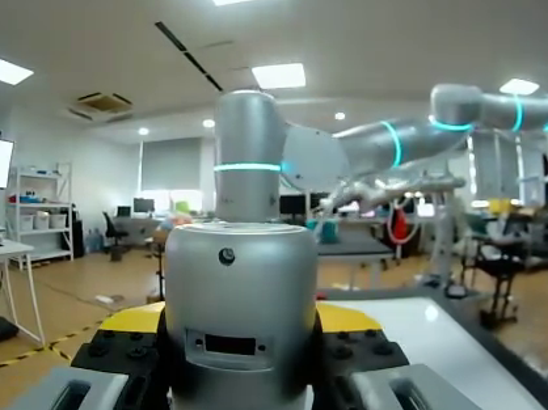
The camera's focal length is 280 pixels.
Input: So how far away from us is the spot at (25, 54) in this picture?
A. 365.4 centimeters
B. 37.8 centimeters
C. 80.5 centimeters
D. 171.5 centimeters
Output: D
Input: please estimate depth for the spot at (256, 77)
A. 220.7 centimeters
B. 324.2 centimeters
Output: B
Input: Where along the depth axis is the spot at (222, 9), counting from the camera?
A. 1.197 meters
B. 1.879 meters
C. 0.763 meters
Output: B
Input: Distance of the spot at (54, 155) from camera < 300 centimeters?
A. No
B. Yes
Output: A
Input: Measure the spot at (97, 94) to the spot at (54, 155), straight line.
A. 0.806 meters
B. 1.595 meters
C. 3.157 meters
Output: B
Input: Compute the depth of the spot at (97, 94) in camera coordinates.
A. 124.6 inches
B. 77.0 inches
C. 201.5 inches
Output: A
